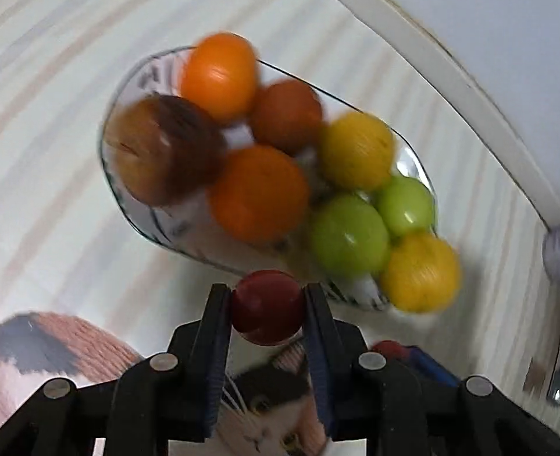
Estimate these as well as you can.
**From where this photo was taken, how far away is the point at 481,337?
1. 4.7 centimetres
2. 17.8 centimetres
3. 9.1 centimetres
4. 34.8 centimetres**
4

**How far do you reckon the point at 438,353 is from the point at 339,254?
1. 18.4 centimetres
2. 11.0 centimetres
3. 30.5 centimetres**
1

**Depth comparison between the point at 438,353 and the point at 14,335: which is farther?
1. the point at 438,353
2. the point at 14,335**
1

